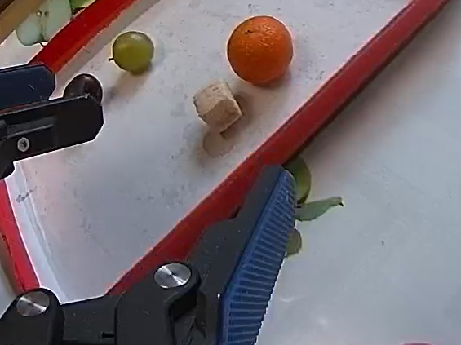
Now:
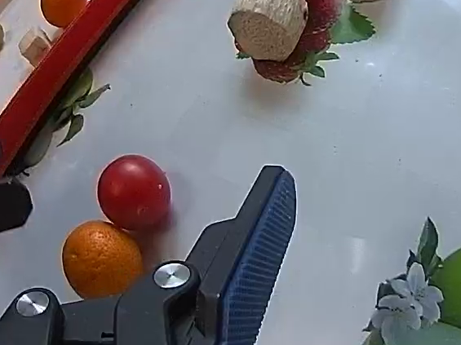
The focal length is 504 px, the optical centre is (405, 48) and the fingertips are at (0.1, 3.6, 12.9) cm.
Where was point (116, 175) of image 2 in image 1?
out of view
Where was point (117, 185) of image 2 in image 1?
out of view
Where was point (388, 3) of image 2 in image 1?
out of view
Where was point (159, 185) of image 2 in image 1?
out of view
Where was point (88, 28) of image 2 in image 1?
[316, 113]
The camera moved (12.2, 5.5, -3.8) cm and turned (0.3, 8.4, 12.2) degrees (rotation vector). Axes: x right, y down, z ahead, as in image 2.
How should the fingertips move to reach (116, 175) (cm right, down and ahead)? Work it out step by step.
Same point in image 1: out of view, so can't triangulate
Depth by eye ≈ 17.4 cm
Right of the camera ≈ -11.7 cm
Down from the camera ≈ 5.1 cm
Offset = (right, down, depth) - fingertips = (-11.7, 5.1, 17.4) - (0.1, 3.6, 12.9) = (-11.8, 1.5, 4.5) cm
Would closing now pinch that exact spot? no
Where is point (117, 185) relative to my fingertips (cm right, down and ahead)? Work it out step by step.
Same point in image 1: out of view, so can't triangulate
Depth by eye ≈ 17.1 cm
Right of the camera ≈ -11.4 cm
Down from the camera ≈ 5.5 cm
Offset = (right, down, depth) - fingertips = (-11.4, 5.5, 17.1) - (0.1, 3.6, 12.9) = (-11.5, 1.9, 4.2) cm
Would closing now pinch that exact spot? no
